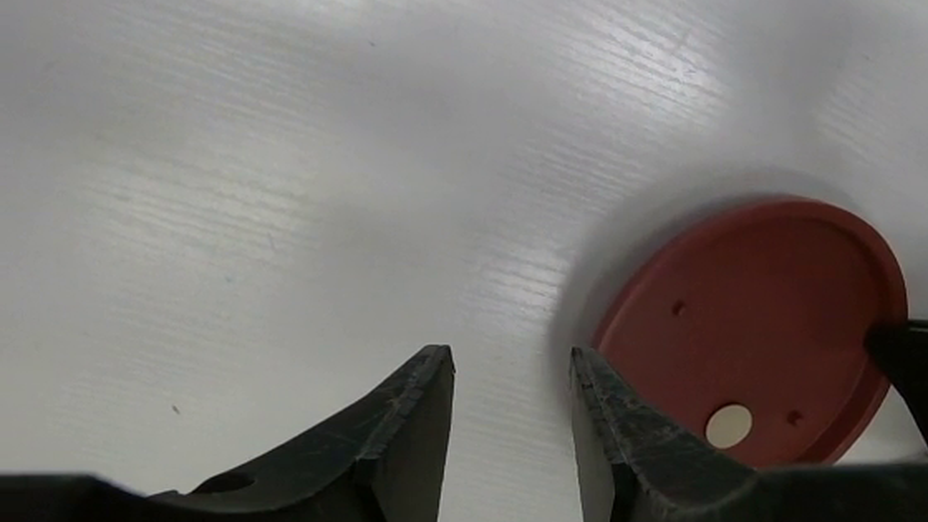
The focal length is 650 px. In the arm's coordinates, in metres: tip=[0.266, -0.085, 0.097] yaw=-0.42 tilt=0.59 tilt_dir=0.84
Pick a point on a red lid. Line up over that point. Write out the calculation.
Red lid: pixel (741, 323)
Where the gripper would land: (469, 256)
Error right in the image ≈ 0.105 m
Error up in the image ≈ -0.033 m
Image right, in the arm's axes = (cos(yaw), sin(yaw)) = (cos(-0.42), sin(-0.42)) = (0.913, -0.408)
Image up, in the arm's axes = (-sin(yaw), cos(yaw)) = (0.408, 0.913)
Move = error right * image right + error up * image up = 0.105 * (0.913, -0.408) + (-0.033) * (0.408, 0.913) = (0.082, -0.073) m
Goal = tip + move = (0.266, -0.085) + (0.082, -0.073) = (0.348, -0.158) m
Distance to move = sqrt(0.082^2 + (-0.073)^2) = 0.110 m
Lined up before the move (within 0.02 m)? 0.110 >= 0.02, so no
